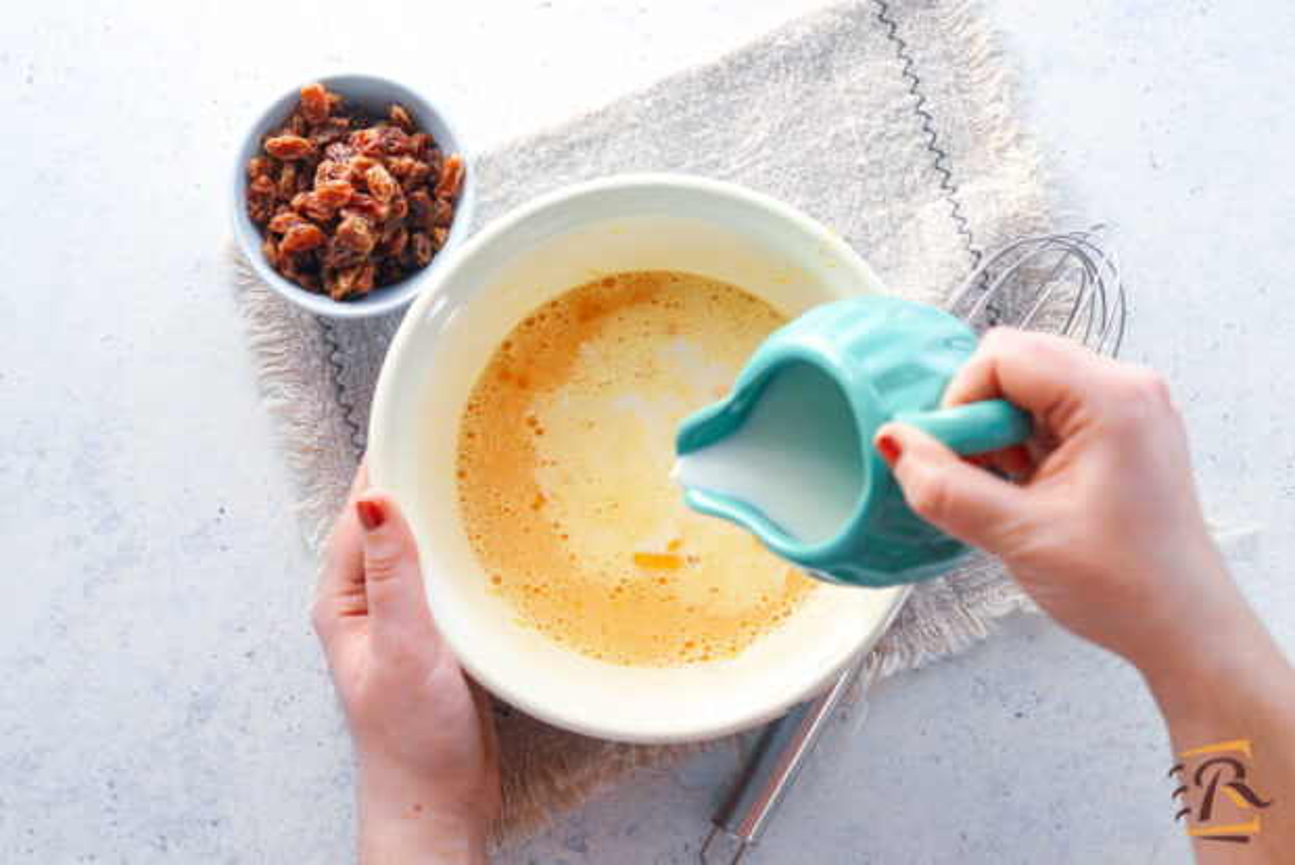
Give me the range from the camera to the surface at (x=496, y=147). Approximately 74.8 centimeters
Give me the range from the camera to the teal ceramic pitcher. Approximately 57.1 centimeters
Give me the range from the camera to the small white bowl seen at (x=471, y=343). Approximately 66.7 centimeters
